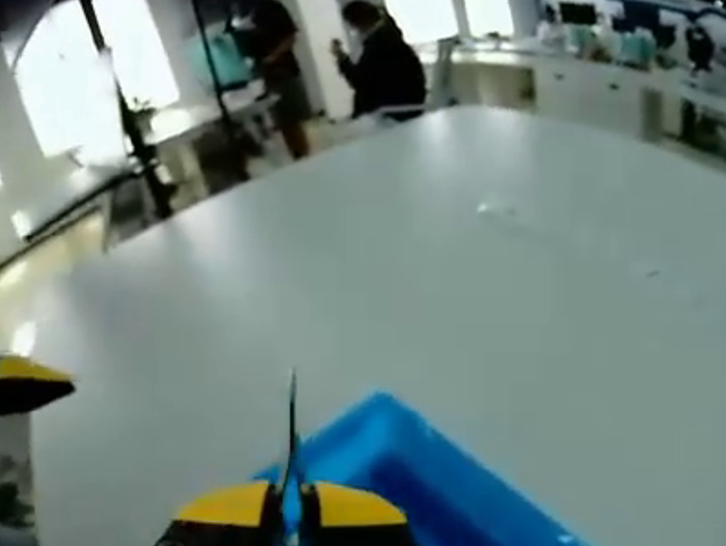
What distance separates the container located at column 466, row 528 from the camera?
17.6 centimeters
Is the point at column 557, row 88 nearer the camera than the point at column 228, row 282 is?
Nope
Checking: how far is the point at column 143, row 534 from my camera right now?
18.3 centimeters
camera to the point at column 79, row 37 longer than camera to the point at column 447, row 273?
Yep
